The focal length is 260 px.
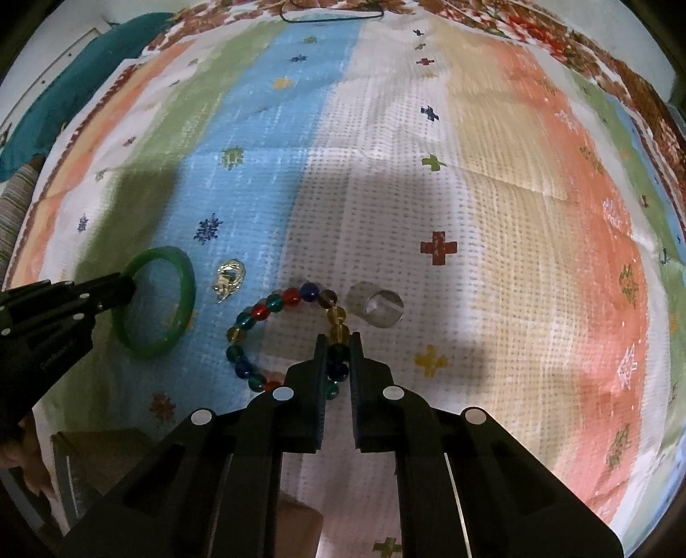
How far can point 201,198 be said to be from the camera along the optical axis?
0.162 m

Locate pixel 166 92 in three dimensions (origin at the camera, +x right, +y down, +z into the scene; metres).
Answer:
(-0.240, -0.257, 0.230)

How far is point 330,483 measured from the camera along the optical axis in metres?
0.103

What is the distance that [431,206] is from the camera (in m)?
0.143

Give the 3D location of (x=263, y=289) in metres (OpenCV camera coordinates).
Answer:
(-0.042, 0.005, 0.138)

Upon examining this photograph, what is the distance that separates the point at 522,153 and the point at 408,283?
15.0cm

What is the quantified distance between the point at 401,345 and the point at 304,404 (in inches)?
2.52

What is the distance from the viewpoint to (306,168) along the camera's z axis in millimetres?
159

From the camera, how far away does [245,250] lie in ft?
0.479

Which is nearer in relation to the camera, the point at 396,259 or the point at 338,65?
the point at 396,259

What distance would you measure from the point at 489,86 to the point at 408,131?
15.3 centimetres

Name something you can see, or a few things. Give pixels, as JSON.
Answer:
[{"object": "clear ring", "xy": [381, 307]}, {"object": "bangle", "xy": [186, 292]}, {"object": "brown box", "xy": [99, 463]}]

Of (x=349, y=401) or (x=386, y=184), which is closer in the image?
(x=349, y=401)

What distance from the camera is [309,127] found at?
0.560 feet

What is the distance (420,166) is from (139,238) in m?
0.211

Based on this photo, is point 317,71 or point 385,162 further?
point 317,71

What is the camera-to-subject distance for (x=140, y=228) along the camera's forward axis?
0.529ft

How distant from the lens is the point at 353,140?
0.163 m
